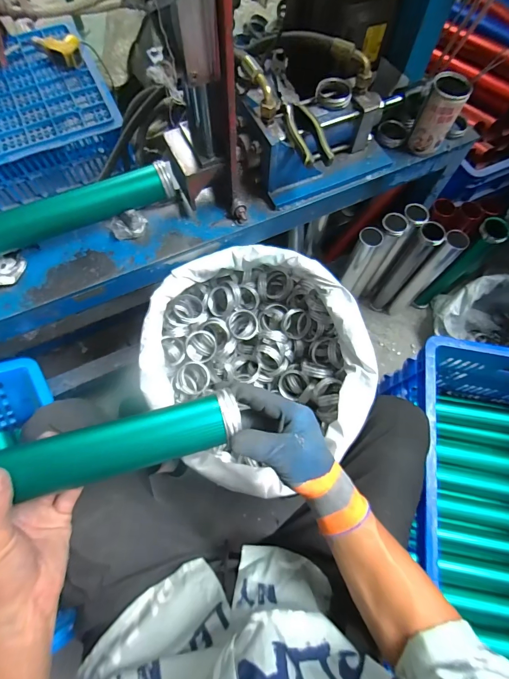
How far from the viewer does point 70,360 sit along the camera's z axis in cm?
96.7

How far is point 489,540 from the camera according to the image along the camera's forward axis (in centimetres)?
79.0

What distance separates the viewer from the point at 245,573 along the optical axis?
1.411 feet

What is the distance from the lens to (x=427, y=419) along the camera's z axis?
550 millimetres

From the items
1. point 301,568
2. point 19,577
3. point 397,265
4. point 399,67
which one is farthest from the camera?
point 397,265

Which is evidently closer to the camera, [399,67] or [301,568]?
[301,568]

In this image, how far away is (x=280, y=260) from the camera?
581 mm

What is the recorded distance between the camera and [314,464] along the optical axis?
334 millimetres

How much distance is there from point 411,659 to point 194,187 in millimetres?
612

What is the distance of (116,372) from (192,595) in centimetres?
64.6

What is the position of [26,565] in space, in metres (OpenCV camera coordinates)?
(-0.187, 0.185, 0.270)

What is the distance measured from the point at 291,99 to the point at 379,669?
72.4cm

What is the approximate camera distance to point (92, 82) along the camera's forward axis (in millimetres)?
844

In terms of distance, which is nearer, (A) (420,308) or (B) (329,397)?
(B) (329,397)

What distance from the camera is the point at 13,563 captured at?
26.2 cm

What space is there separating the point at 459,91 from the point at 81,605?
94.8cm

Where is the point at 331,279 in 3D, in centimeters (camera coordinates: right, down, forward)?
(13.1, -10.1, 56.2)

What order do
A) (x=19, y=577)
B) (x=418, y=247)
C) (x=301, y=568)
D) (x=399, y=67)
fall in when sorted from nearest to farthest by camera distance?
1. (x=19, y=577)
2. (x=301, y=568)
3. (x=399, y=67)
4. (x=418, y=247)

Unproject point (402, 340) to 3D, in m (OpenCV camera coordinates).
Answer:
(0.456, 0.002, 1.021)

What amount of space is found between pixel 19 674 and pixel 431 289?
106.8cm

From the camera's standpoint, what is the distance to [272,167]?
0.532 m

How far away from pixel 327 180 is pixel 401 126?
7.91 inches

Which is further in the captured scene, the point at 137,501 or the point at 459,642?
the point at 137,501
